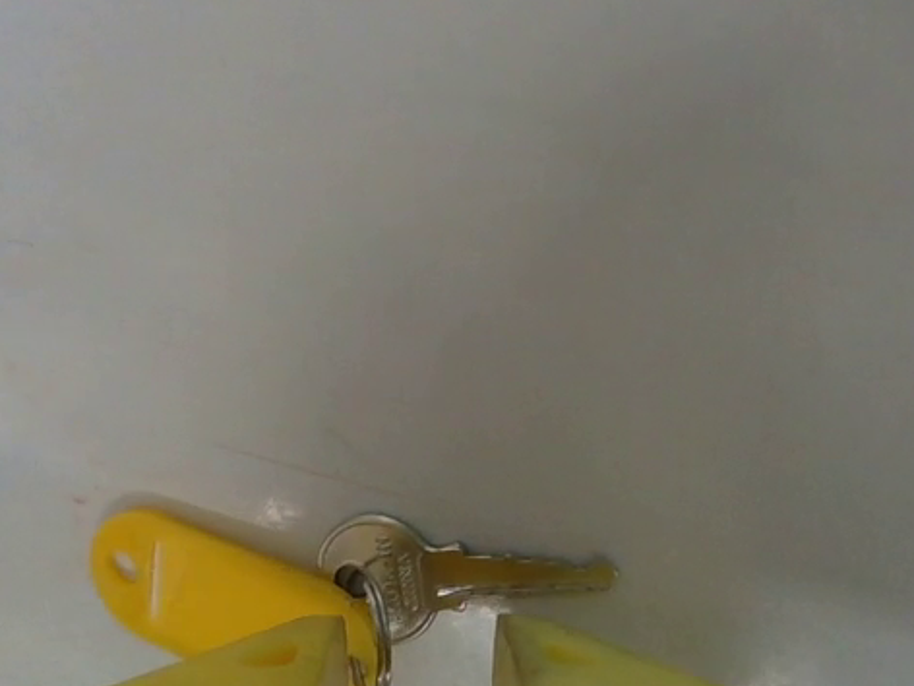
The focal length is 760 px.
What distance separates the yellow key at x=184, y=586 from the camera? (Unit: m) Roughly is fine. Tell me briefly.
Answer: The yellow key at x=184, y=586 has a depth from the camera of 0.11 meters.
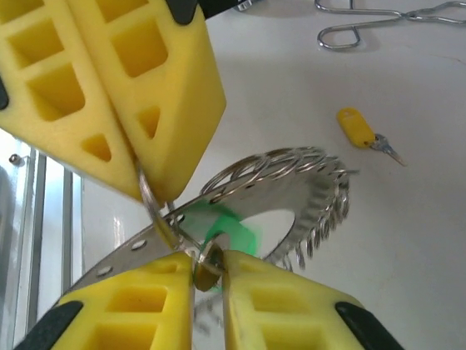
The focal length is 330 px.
What distance separates the silver key at x=381, y=145 from the camera? (Unit: m) Roughly is fine. Tell me briefly.
Answer: The silver key at x=381, y=145 has a depth from the camera of 0.30 meters.
